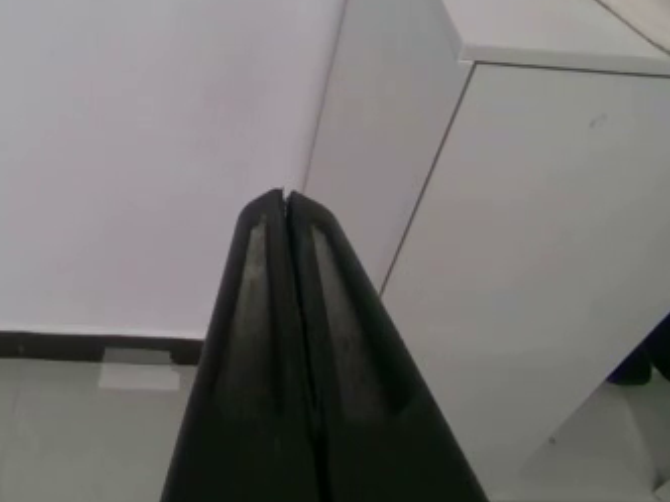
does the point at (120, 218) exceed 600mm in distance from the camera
Yes
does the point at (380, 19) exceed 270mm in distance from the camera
Yes
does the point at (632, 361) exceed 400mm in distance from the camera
Yes
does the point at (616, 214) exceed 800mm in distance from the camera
No
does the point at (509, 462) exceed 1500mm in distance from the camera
No
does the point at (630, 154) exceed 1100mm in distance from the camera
No
